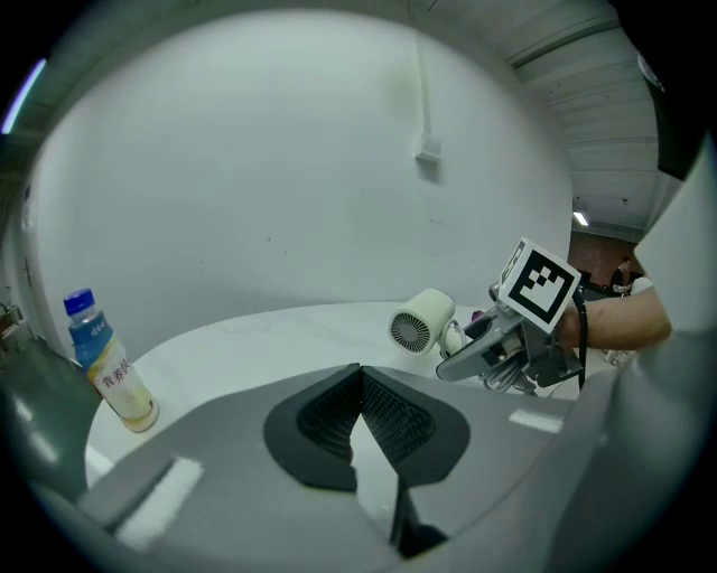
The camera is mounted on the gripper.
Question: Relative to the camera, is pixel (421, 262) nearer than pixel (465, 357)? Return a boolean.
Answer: False

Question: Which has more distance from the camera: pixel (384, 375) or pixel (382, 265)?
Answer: Pixel (382, 265)

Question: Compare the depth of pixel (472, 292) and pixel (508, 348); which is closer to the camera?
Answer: Pixel (508, 348)

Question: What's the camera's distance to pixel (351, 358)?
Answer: 33.3 cm

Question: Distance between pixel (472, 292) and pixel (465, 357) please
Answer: 74.4 cm

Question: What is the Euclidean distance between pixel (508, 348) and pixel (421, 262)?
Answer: 52.9 cm

